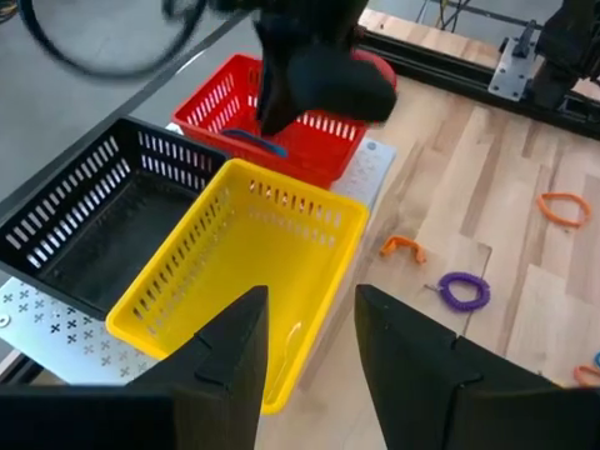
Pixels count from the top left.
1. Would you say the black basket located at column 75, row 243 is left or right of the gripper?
Left
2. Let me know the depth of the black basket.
About 324 mm
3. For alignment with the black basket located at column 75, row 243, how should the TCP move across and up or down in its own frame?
173 mm to the left, 66 mm down
